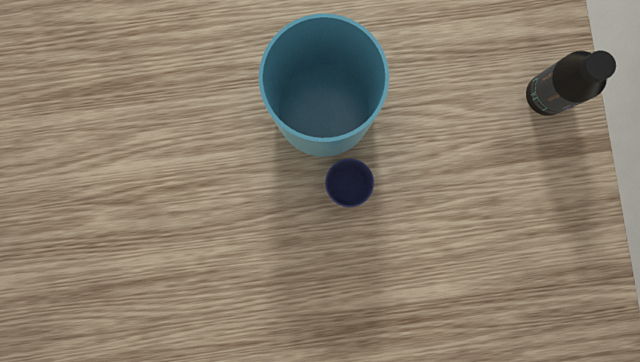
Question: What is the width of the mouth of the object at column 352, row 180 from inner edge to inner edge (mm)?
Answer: 52 mm

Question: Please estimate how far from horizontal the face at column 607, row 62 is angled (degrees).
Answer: 0 deg

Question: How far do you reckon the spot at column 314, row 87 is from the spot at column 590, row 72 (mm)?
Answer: 305 mm

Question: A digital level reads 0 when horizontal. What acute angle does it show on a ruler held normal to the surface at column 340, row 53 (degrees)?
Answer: 2 deg

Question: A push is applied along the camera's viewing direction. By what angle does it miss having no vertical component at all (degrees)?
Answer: 86 deg

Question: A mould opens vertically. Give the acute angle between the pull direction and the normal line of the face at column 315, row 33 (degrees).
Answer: 89 deg

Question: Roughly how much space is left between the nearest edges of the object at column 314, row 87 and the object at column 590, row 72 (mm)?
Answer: 190 mm

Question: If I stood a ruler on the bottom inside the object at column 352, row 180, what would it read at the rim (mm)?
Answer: 36 mm

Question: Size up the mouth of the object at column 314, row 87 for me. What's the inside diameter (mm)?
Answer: 118 mm

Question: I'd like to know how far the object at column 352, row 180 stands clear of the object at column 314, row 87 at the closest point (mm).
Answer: 10 mm

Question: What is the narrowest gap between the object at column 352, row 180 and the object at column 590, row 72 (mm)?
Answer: 218 mm

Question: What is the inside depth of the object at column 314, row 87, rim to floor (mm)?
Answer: 145 mm

